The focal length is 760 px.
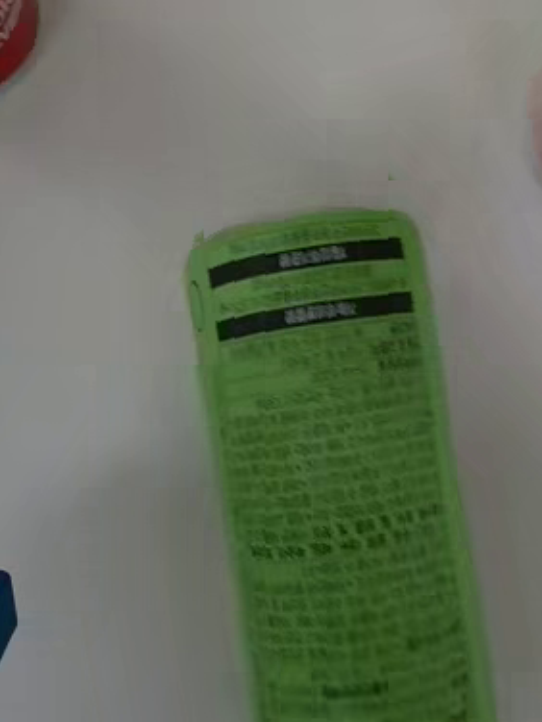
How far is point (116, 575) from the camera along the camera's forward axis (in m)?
0.227

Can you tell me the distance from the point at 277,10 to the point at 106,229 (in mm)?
88

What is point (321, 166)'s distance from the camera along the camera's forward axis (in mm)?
236

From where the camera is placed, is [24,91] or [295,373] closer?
[295,373]

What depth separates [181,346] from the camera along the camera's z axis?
9.11 inches

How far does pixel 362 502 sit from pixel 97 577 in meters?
0.099

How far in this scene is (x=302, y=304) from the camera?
0.171 metres

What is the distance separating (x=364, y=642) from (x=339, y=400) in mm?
54

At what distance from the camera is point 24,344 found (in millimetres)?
229

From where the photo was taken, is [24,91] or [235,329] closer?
[235,329]

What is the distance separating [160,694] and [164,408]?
3.39 inches

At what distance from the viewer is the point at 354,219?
6.84 inches

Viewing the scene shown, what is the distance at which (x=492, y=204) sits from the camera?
239 millimetres

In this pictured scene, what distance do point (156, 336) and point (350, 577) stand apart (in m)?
0.099

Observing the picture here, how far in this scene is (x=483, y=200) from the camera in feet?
0.782

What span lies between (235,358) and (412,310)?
0.142 feet

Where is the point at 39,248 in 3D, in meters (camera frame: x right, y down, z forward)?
(-0.070, -0.034, 0.231)

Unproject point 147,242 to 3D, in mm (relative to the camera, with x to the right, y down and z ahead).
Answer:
(-38, -36, 232)

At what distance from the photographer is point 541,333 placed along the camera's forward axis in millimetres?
237

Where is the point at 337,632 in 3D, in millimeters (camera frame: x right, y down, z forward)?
(15, 61, 168)

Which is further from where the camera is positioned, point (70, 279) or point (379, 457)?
point (70, 279)
